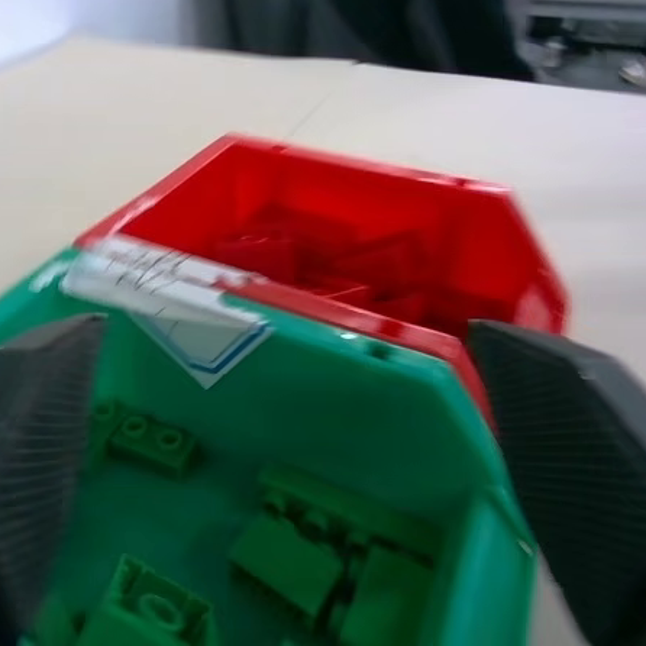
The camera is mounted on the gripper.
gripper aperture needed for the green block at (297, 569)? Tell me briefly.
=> For the green block at (297, 569), the width is 2 centimetres.
